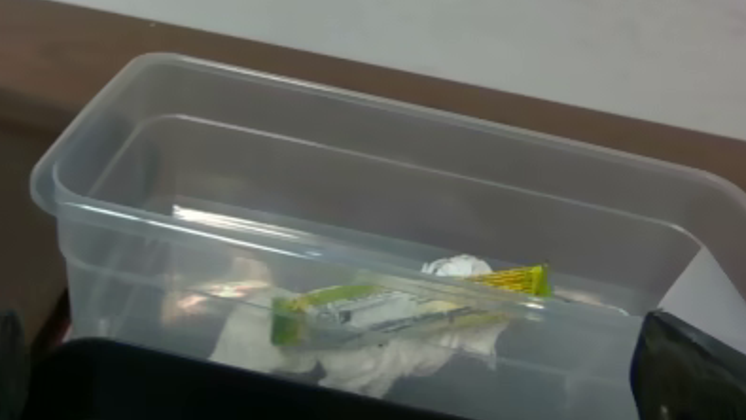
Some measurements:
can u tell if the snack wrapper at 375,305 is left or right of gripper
Easy: right.
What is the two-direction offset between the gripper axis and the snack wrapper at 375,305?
You'd move 0.8 inches to the right and 3.3 inches down.
